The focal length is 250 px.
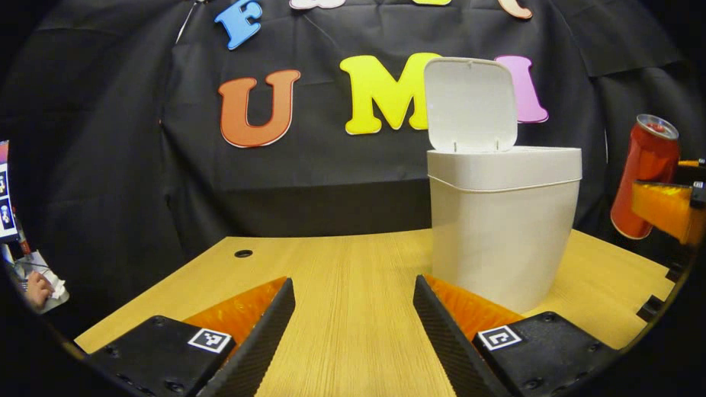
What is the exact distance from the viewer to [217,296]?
1.258 ft

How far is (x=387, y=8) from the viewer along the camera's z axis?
0.59 m

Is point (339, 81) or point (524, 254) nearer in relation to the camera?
point (524, 254)

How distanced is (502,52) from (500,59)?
0.05 meters

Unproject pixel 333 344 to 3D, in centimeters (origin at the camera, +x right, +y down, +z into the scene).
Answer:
(-2.7, 22.9, 28.0)

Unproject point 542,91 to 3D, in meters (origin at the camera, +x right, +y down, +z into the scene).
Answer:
(0.651, -0.400, 0.566)

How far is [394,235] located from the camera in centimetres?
67.6

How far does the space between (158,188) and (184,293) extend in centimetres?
49.3

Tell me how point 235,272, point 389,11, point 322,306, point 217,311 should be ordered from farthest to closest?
point 389,11, point 235,272, point 322,306, point 217,311

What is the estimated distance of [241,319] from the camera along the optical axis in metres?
0.09

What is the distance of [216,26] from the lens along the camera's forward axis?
612mm

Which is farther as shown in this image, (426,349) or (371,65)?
(371,65)

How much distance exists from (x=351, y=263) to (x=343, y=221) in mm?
198

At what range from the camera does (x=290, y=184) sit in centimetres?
69.8

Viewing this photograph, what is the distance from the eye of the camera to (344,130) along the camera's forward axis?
0.68 m

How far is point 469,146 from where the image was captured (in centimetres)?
36.9

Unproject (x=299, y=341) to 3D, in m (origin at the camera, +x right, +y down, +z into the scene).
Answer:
(-0.076, 0.232, 0.284)

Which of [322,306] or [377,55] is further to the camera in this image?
[377,55]

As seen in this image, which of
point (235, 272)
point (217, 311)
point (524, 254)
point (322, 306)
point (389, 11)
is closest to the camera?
point (217, 311)

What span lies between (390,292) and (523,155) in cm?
33.1

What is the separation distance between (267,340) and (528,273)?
30.9 cm

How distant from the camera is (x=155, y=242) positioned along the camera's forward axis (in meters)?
0.62

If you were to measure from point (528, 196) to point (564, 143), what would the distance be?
652 millimetres
